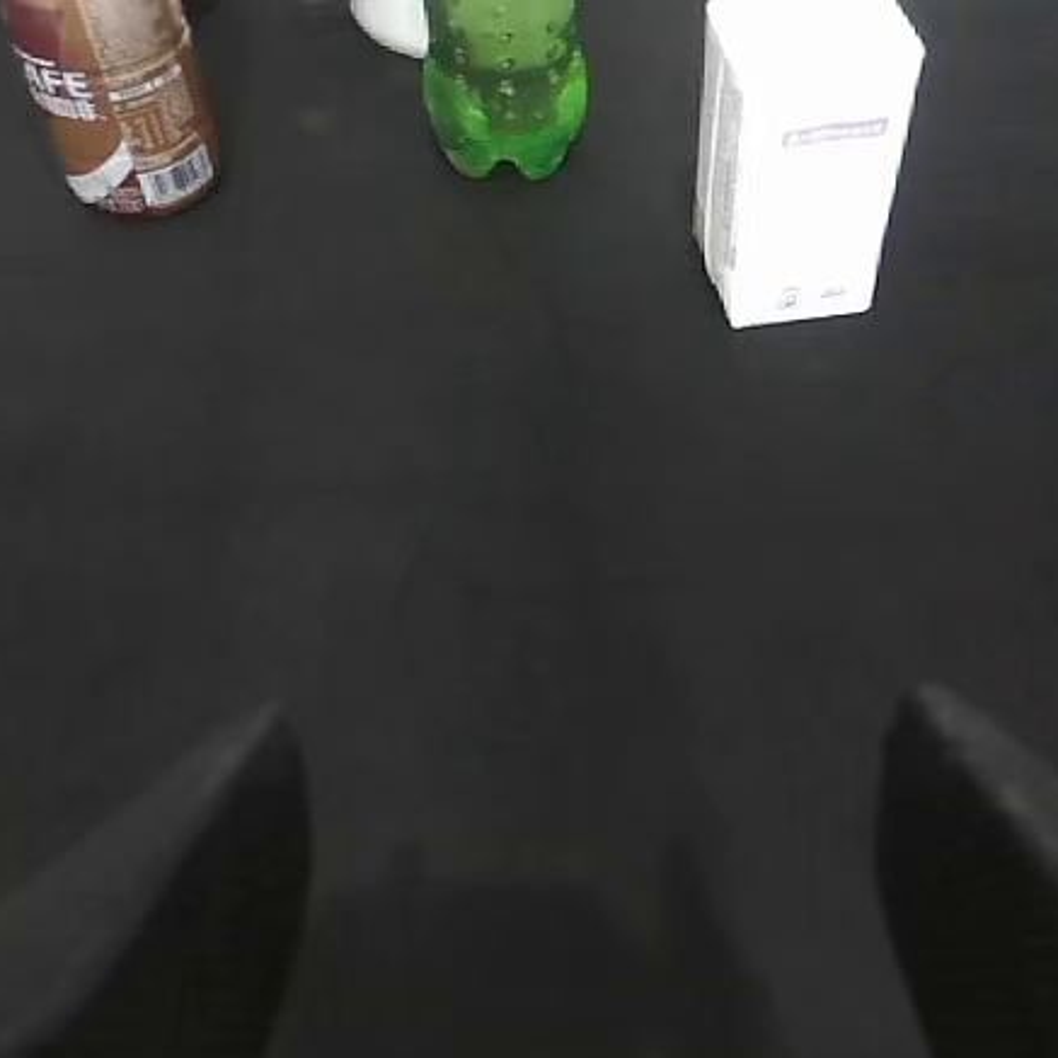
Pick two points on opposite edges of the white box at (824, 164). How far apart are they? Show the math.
Actual size ≈ 6.2 cm
Edge pixels: (696, 156), (899, 170)
Size in pixels = √((899 − 696)² + (170 − 156)²) = 203 px
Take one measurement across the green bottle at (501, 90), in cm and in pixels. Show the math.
Actual size ≈ 5.6 cm
Edge pixels: (422, 90), (587, 90)
Size in pixels = 587 − 422 = 165 px
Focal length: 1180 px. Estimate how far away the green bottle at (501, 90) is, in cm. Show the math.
Distance = focal length × actual size ÷ size in pixels = 1180 × 5.6 ÷ 165 = 40.0 cm
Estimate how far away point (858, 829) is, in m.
0.273
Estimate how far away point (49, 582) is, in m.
0.317
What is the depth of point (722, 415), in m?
0.349
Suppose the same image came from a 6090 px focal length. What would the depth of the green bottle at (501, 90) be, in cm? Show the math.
Distance = focal length × actual size ÷ size in pixels = 6090 × 5.6 ÷ 165 = 206.7 cm
